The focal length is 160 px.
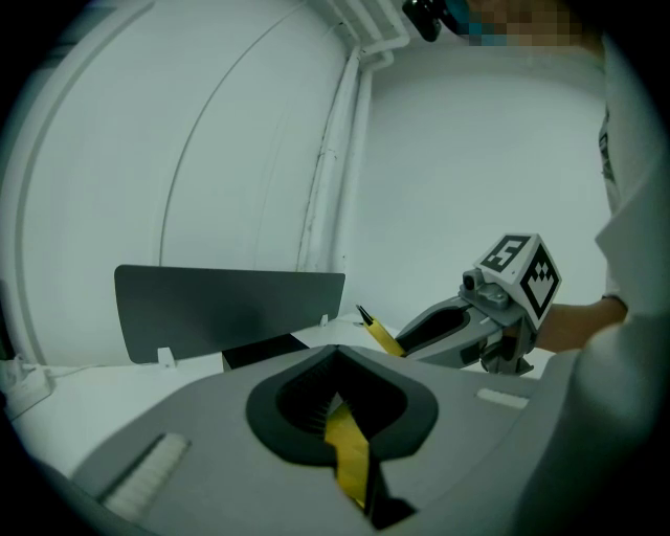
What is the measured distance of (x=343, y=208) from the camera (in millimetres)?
815

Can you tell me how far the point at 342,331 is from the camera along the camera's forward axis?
2.297 feet

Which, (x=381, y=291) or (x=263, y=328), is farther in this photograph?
(x=381, y=291)

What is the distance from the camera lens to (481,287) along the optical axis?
141mm

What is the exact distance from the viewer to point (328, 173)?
624 mm

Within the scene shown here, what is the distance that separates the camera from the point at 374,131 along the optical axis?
867mm

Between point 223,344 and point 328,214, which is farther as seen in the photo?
point 328,214

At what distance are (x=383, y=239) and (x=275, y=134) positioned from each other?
714 mm

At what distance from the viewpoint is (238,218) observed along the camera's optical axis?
46.0cm

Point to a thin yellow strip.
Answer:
(349,461)

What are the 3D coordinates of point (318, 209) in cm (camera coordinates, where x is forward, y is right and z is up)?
(62.6, -7.0, 24.0)

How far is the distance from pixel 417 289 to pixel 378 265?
244 mm

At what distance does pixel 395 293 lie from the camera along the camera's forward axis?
81.8cm

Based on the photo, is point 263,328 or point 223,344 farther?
point 263,328

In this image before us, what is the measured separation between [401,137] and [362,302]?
1.059 meters

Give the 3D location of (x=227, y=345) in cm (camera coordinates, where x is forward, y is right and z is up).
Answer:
(38.2, -31.6, -22.9)

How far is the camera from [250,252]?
52.0cm

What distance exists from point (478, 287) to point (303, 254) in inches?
24.72
